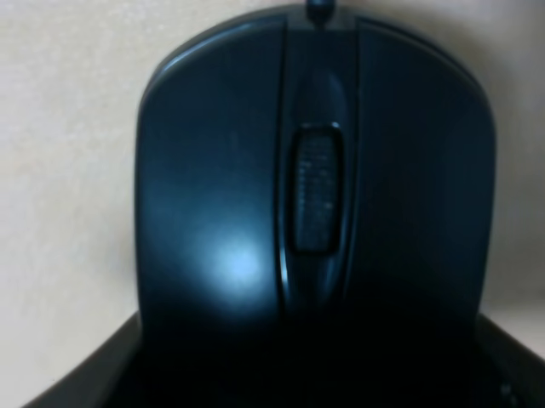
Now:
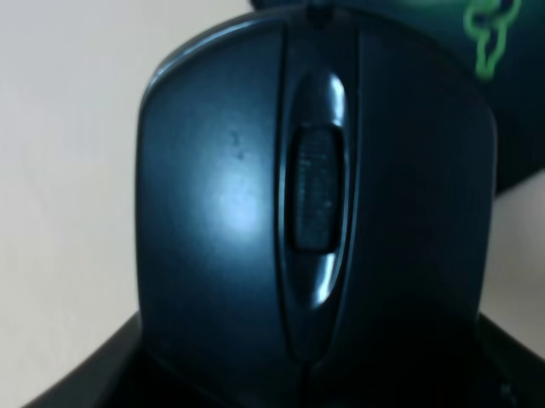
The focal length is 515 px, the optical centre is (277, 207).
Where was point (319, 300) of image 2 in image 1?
moved
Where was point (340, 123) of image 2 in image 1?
moved
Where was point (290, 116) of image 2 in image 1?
moved
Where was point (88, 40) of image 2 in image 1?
out of view
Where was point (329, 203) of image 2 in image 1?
moved
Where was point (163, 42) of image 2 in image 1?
out of view
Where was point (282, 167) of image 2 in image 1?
moved
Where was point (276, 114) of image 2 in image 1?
moved
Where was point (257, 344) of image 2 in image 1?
moved
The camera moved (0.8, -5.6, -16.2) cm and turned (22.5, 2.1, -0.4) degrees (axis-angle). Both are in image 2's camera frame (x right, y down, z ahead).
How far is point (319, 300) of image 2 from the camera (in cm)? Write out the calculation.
In image 1: it moved, so can't triangulate
Depth ≈ 8.3 cm
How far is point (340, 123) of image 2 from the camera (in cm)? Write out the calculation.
In image 1: it moved, so can't triangulate
Depth ≈ 8.1 cm
